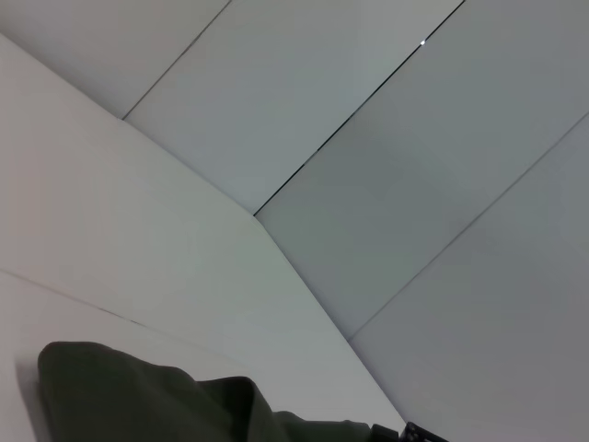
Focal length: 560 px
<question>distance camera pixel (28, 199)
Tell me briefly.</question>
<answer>47 cm.</answer>
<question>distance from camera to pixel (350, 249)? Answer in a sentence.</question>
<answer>It's 106 cm away.</answer>
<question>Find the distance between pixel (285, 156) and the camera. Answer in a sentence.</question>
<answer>I'd say 115 cm.</answer>
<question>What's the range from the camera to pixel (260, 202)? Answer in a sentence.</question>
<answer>Pixel (260, 202) sits about 120 cm away.</answer>
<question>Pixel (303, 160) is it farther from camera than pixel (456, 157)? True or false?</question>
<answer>true</answer>
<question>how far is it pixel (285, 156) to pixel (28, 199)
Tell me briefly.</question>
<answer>roughly 72 cm</answer>
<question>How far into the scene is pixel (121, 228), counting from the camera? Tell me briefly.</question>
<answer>Estimated at 58 cm.</answer>
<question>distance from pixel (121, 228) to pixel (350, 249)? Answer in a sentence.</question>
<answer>The distance is about 56 cm.</answer>
